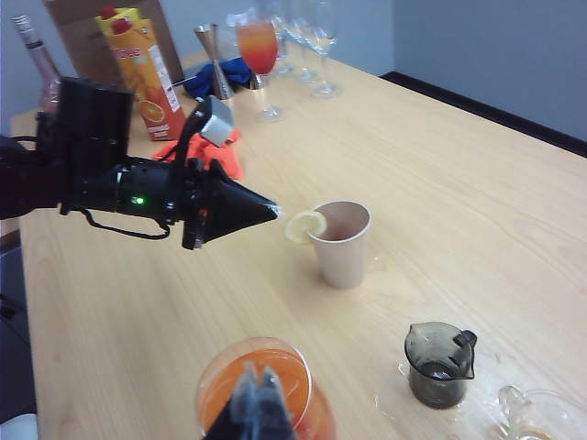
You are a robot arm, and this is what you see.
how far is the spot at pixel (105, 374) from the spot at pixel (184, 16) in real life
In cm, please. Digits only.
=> 170.9
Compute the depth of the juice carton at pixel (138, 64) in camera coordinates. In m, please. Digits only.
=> 0.762
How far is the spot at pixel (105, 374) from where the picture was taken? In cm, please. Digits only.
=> 47.9
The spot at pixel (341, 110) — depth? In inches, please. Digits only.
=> 34.7
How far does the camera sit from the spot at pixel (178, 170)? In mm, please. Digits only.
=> 370
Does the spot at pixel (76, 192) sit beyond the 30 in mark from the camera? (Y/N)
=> N.
